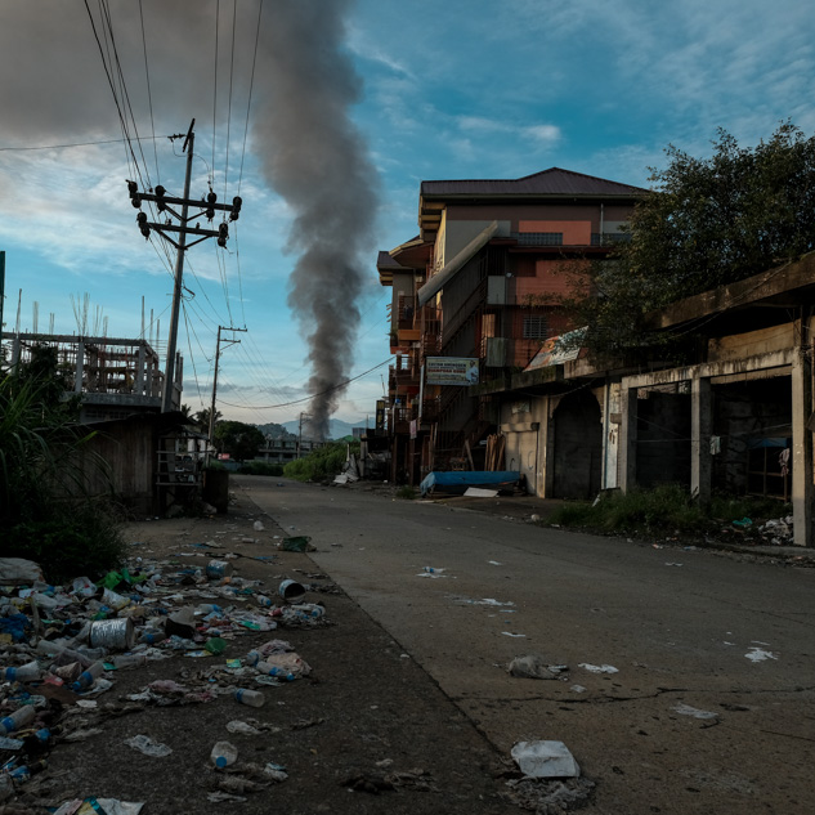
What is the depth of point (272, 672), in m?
4.160
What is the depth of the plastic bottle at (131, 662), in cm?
434.8
